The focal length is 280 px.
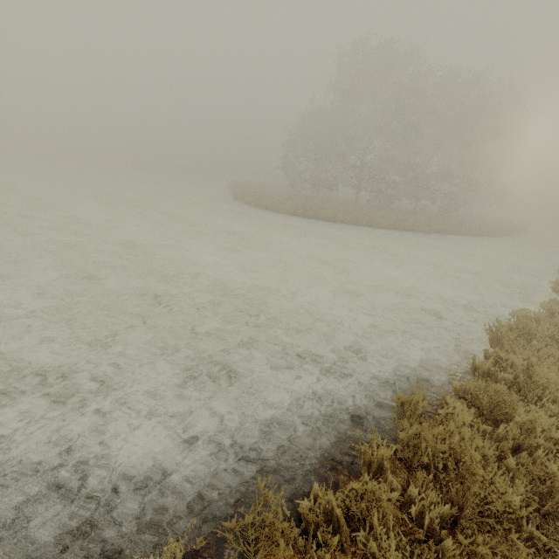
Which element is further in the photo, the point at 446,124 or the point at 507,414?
the point at 446,124

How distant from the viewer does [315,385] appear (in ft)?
15.3

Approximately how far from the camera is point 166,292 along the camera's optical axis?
762cm

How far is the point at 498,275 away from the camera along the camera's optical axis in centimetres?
1322

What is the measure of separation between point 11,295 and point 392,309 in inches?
379

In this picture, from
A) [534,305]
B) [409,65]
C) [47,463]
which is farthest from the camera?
[409,65]

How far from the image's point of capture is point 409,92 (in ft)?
82.9

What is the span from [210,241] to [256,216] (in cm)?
798

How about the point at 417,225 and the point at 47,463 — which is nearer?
the point at 47,463

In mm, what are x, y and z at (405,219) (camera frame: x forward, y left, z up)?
(25609, -11564, 5482)

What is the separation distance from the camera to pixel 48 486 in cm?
284

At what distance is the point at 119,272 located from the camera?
8.43 metres

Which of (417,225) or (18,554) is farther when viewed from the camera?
(417,225)

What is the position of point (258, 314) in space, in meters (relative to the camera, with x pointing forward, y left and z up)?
(7.08, 0.52, -0.87)

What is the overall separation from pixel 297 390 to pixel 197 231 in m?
11.4

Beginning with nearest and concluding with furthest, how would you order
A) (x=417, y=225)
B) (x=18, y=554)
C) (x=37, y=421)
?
(x=18, y=554) → (x=37, y=421) → (x=417, y=225)

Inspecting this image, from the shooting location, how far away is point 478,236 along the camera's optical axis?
81.6ft

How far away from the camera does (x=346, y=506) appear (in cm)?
268

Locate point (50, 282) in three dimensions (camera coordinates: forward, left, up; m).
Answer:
(7.23, 5.93, -0.08)

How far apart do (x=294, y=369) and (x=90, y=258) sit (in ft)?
25.9

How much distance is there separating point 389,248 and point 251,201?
14050 mm

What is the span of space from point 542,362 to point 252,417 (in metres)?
5.63
